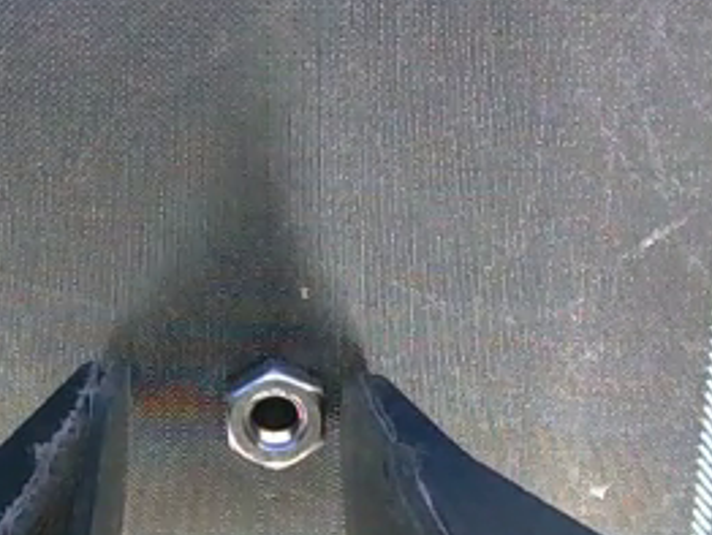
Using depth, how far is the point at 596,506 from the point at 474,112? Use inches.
2.4 in.

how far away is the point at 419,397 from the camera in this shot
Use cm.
15.5 cm.

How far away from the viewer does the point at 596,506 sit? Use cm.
16.2 cm.

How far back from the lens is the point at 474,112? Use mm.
147 mm.

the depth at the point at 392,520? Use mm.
102 mm.

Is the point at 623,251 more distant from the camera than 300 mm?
Nope.

